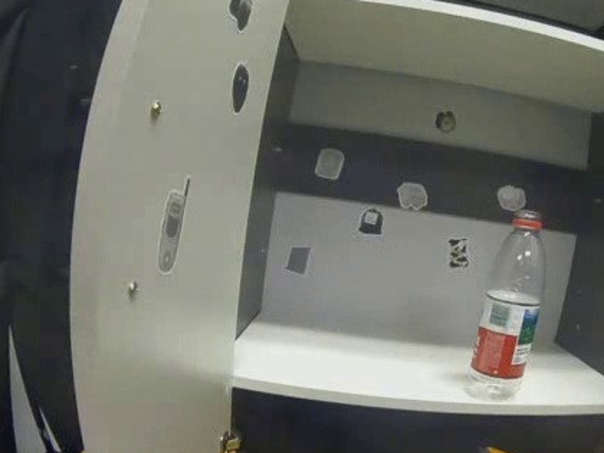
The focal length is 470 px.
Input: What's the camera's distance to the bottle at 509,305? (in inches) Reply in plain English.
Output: From the lens, the bottle at 509,305 is about 16.2 inches away.
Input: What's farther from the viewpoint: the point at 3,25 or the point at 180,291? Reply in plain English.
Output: Of the two, the point at 3,25 and the point at 180,291, the farther is the point at 3,25.
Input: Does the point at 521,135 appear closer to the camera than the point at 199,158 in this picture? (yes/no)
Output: No
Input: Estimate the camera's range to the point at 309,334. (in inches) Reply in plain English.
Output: From the viewpoint of this photo, the point at 309,334 is 24.2 inches away.
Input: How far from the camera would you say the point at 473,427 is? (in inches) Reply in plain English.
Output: The distance between the lens and the point at 473,427 is 24.7 inches.
